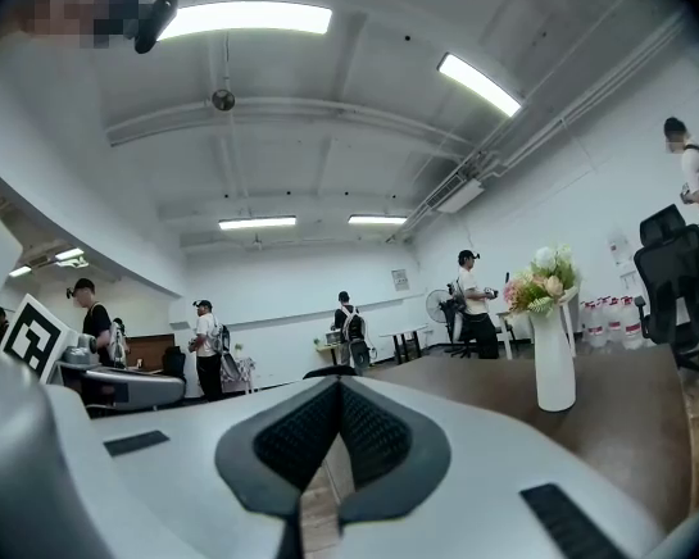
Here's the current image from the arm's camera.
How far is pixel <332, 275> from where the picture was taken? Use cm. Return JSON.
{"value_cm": 422.3}
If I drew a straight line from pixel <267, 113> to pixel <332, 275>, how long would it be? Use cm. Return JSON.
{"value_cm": 315.5}
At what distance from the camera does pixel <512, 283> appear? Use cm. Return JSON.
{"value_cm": 34.0}
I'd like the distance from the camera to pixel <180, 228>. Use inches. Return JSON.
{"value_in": 112.2}
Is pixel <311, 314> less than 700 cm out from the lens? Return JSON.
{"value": true}
